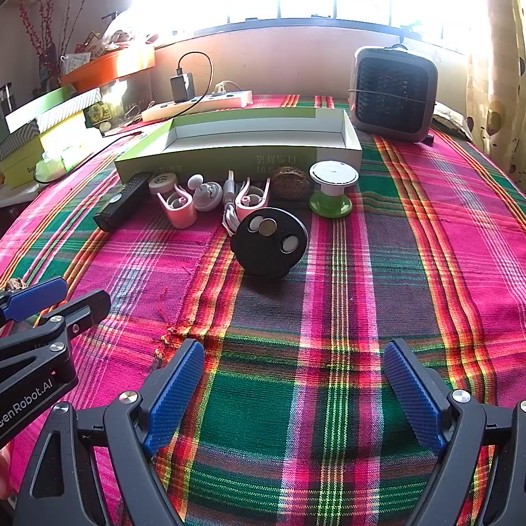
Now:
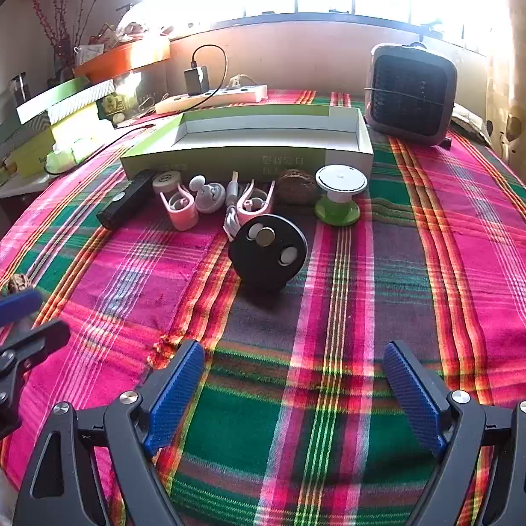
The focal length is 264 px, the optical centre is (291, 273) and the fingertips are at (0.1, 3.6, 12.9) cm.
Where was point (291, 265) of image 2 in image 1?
[294, 252]
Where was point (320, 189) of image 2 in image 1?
[313, 184]
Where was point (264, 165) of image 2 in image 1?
[258, 164]
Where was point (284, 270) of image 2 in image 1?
[287, 257]
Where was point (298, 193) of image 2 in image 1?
[292, 189]
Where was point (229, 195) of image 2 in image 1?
[226, 193]
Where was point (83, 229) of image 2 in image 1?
[79, 233]
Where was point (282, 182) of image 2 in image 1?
[277, 179]
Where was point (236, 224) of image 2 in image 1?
[235, 219]
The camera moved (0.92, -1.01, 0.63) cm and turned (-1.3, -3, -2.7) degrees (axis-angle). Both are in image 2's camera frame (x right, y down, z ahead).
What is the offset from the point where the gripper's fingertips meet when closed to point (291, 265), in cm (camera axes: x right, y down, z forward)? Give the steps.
Match in image 1: (294, 252)
Lens distortion: small
With the camera's turn undone = (294, 252) rotated by (1.3, 3, 2.7) degrees = (309, 246)
Shift in y = 246 - 265 = -19 px
Pixels from centre = 246 - 273 = -27 px
Depth = (focal length · move down - pixels from centre · move ahead) / shift = (264 · (-1.01) - (-27) · 0.63) / (-19) = (-266.64 - (-17.01)) / (-19) = -249.63 / (-19) = 13.1 cm
Right of the camera = (x - centre x) · depth / focal length = (291 - 291) · 13.1 / 264 = 0.0 cm
Down from the camera = (y - centre y) · depth / focal length = (265 - 273) · 13.1 / 264 = -0.4 cm
From the fingertips = (right, down, depth) - fingertips = (0.0, -0.4, 13.1) - (0.1, 3.6, 12.9) = (-0.1, -4.0, 0.2) cm
Would the fingertips close on that exact spot? no
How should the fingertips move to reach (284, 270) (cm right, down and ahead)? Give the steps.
Match in image 1: (287, 257)
Lens distortion: small
With the camera's turn undone = (287, 257) rotated by (1.3, 3, 2.7) degrees = (302, 251)
Shift in y = 251 - 270 = -19 px
Pixels from centre = 251 - 273 = -22 px
Depth = (focal length · move down - pixels from centre · move ahead) / shift = (264 · (-1.01) - (-22) · 0.63) / (-19) = (-266.64 - (-13.86)) / (-19) = -252.78 / (-19) = 13.3 cm
Right of the camera = (x - centre x) · depth / focal length = (284 - 291) · 13.3 / 264 = -0.4 cm
Down from the camera = (y - centre y) · depth / focal length = (270 - 273) · 13.3 / 264 = -0.2 cm
From the fingertips = (right, down, depth) - fingertips = (-0.4, -0.2, 13.3) - (0.1, 3.6, 12.9) = (-0.5, -3.8, 0.4) cm
Would the fingertips close on that exact spot? no
